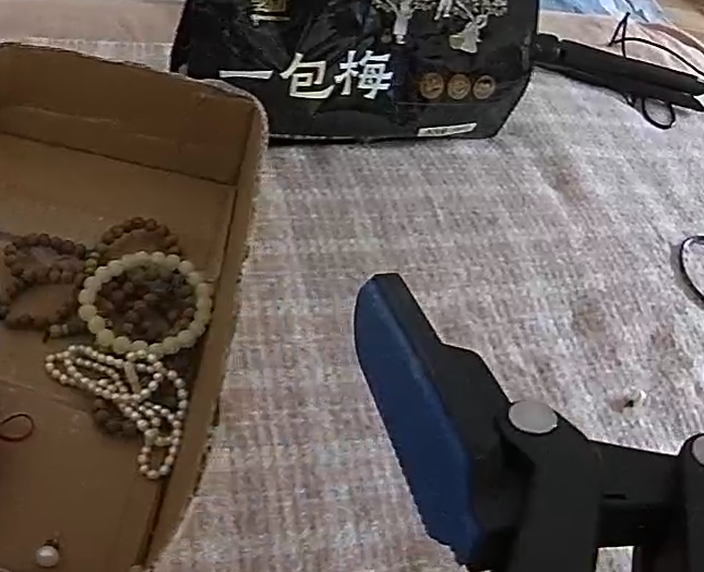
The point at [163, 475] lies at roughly 10.1 in from the camera.
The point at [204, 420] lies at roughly 8.9 in from the camera.
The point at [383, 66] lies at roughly 15.9 in from the camera.
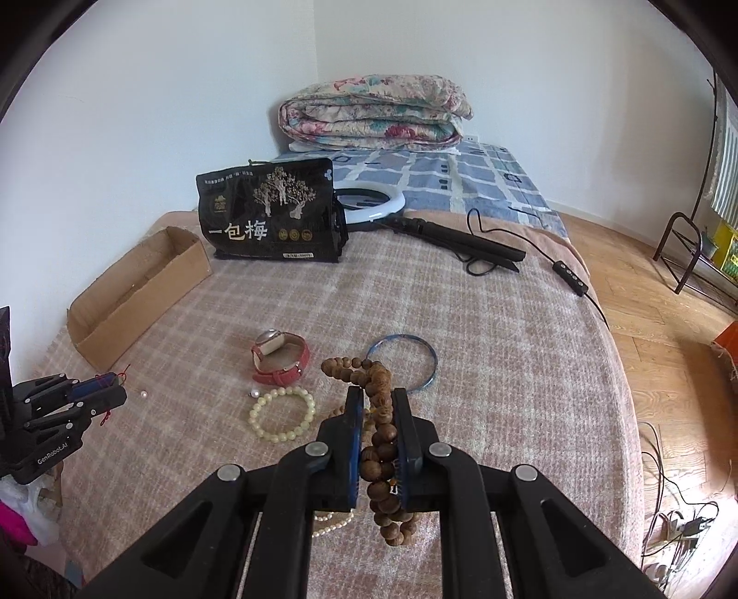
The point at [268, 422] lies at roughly 9.3 in from the camera.
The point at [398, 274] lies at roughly 14.8 in from the camera.
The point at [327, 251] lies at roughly 15.3 in from the camera.
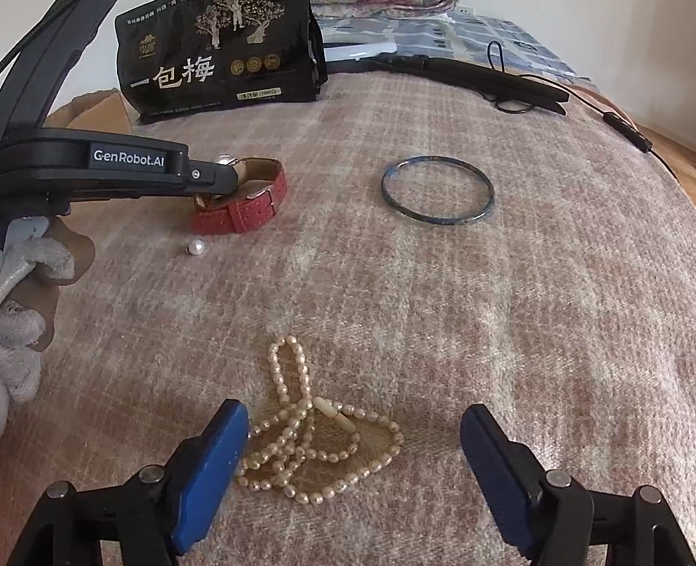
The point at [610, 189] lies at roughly 8.3 in from the camera.
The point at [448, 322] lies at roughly 5.8 in from the camera.
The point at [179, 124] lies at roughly 12.7 in from the camera.
